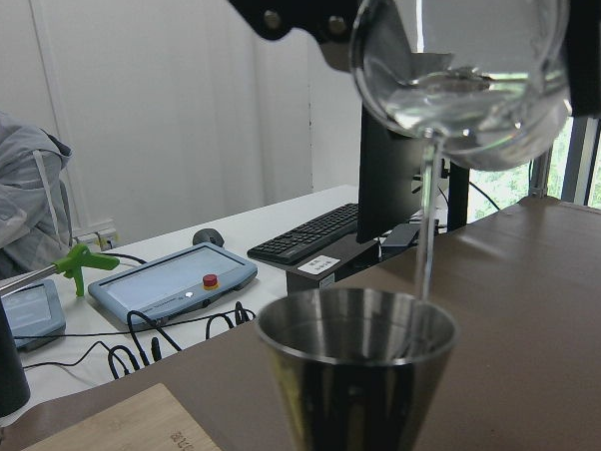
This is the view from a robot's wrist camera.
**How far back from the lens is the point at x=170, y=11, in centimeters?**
Somewhere near 240.7 cm.

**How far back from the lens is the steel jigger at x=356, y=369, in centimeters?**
Somewhere near 8.9 cm.

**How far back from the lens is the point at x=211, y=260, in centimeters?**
Somewhere near 105.6 cm.

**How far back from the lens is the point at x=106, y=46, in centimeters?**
Somewhere near 225.4 cm.

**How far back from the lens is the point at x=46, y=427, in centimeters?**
Somewhere near 48.7 cm.

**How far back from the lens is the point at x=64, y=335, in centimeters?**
Somewhere near 84.1 cm.

